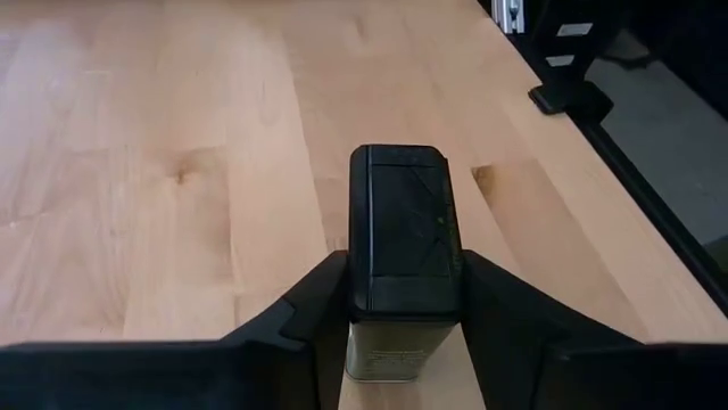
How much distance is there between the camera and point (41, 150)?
8.34 inches

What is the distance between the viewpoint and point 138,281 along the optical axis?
0.171 meters

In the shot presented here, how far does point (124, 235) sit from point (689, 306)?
284 millimetres

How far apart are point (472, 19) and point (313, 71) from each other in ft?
0.530

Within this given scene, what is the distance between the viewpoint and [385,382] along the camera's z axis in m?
0.151

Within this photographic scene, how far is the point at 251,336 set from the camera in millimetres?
61

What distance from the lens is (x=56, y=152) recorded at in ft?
0.696

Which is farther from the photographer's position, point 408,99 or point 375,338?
point 408,99

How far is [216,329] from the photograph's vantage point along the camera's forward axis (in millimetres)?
162

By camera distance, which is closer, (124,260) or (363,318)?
(363,318)

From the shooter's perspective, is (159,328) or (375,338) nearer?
(375,338)

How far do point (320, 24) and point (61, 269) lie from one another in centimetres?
25.0

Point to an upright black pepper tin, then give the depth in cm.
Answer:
(405, 232), 9.9 cm

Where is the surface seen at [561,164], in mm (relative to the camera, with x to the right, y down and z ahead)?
(123, -28, 232)

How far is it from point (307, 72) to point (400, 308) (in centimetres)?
22.5

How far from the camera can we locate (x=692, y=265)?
0.195m

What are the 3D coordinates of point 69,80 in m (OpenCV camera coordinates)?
(-0.202, -0.087, 0.248)

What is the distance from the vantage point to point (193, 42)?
282 millimetres
